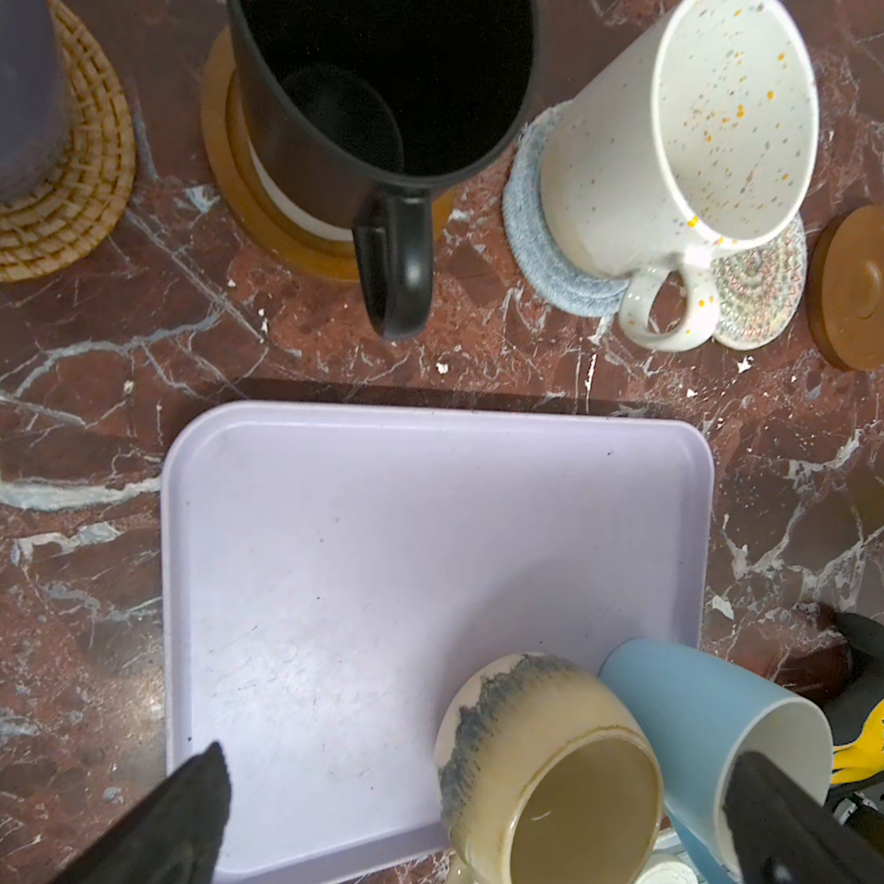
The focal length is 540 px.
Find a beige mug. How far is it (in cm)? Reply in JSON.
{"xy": [545, 760], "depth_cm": 21.8}
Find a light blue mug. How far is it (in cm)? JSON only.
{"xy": [711, 713], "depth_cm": 26.0}
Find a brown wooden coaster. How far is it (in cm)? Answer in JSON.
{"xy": [865, 267], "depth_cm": 39.4}
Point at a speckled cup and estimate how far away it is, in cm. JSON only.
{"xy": [731, 137], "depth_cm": 25.8}
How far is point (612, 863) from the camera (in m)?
0.252
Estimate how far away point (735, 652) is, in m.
0.394
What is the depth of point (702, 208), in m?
0.277
